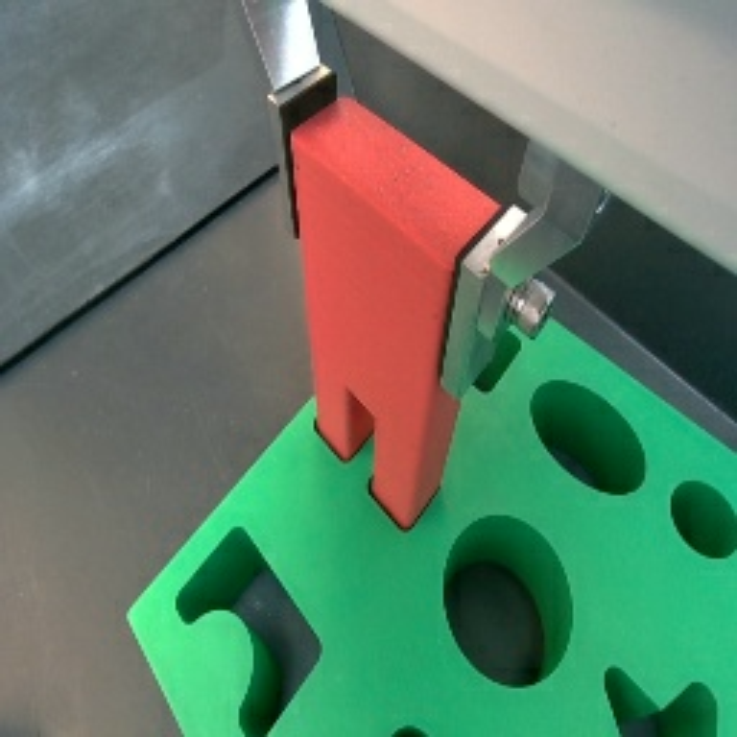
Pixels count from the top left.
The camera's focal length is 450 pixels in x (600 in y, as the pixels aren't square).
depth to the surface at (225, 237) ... 377 mm
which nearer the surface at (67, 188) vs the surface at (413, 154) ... the surface at (413, 154)
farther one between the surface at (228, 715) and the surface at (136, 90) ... the surface at (136, 90)
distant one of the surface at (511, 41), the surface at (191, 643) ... the surface at (191, 643)
